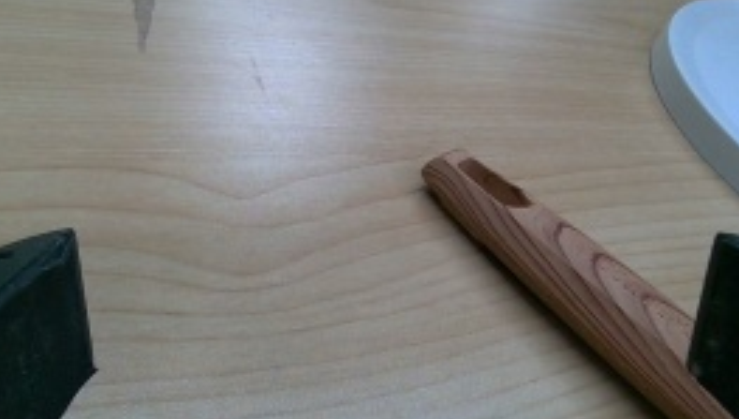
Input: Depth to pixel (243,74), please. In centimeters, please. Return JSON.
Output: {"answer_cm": 19.4}
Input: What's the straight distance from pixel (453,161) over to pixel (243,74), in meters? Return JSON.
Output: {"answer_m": 0.073}
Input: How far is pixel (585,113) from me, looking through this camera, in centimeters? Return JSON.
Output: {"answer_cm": 23.1}
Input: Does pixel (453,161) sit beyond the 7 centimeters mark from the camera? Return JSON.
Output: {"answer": true}
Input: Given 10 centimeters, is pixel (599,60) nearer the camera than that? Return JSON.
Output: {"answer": false}
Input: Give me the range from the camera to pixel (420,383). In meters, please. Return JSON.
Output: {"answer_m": 0.133}
